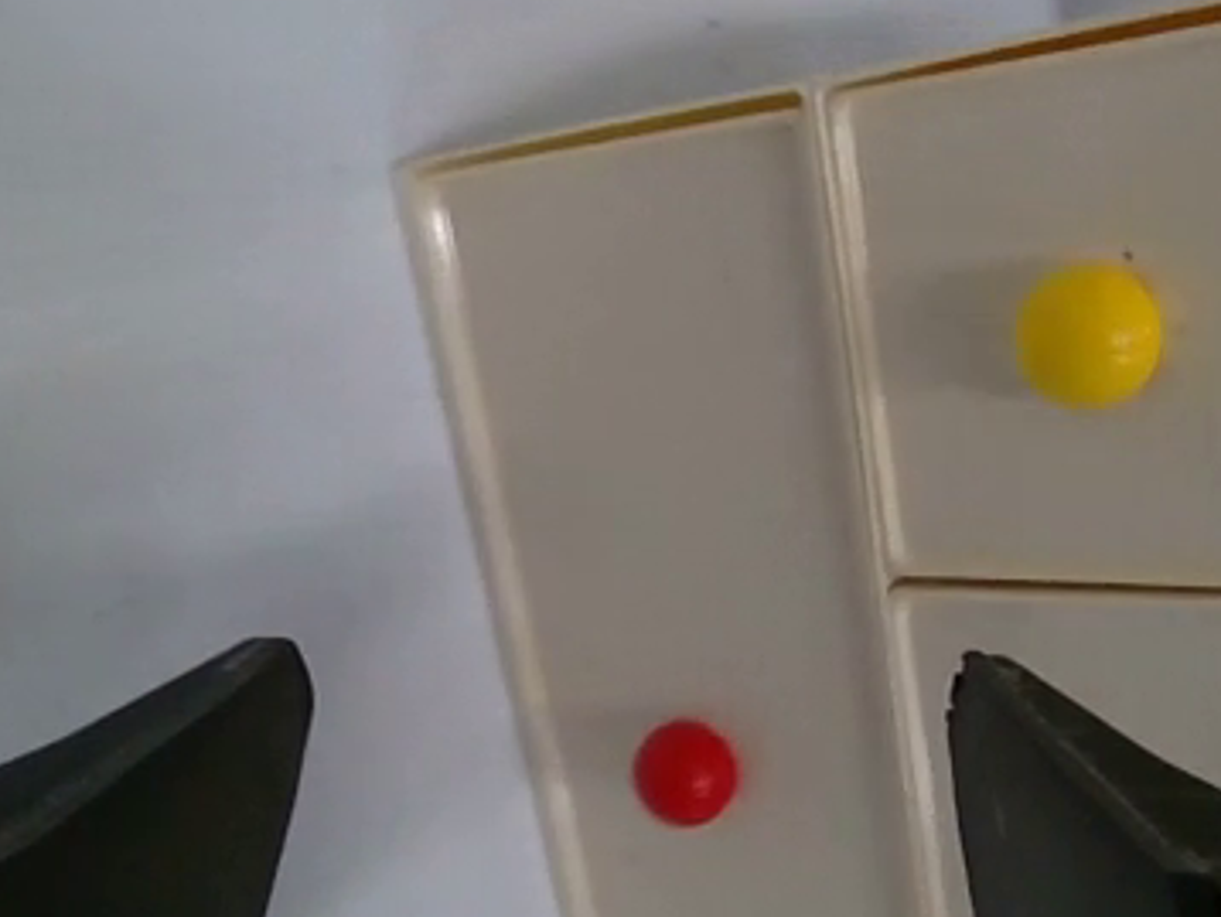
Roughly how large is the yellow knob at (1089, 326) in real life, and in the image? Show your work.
Real size ≈ 1.9 cm
Opposite edges: (1089, 264), (1089, 407)
Apparent size = 407 − 264 = 143 px
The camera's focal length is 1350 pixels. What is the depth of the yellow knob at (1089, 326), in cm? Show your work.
Depth = focal length × real size / apparent size = 1350 × 1.9 / 143 = 17.9 cm
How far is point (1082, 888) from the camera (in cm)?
10.0
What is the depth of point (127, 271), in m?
0.191
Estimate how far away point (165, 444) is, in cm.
19.6
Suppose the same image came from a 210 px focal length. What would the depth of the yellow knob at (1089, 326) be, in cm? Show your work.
Depth = focal length × real size / apparent size = 210 × 1.9 / 143 = 2.8 cm
